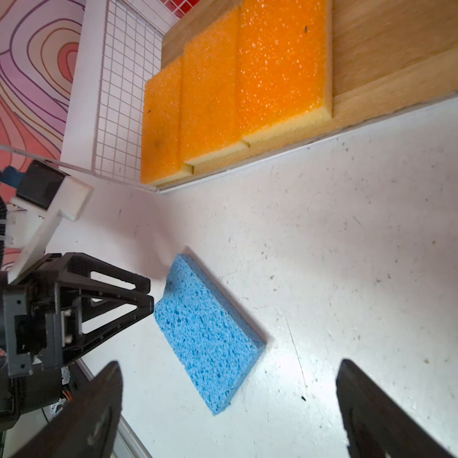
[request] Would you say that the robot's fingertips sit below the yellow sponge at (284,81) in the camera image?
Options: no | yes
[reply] yes
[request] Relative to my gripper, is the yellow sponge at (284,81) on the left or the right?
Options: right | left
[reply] right
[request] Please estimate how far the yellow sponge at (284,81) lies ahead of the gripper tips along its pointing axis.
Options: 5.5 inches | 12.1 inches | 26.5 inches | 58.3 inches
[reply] 5.5 inches
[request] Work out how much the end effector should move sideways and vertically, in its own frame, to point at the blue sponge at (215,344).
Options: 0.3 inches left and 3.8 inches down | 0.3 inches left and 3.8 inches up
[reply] 0.3 inches left and 3.8 inches down
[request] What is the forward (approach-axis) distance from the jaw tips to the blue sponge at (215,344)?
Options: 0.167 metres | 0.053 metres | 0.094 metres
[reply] 0.094 metres
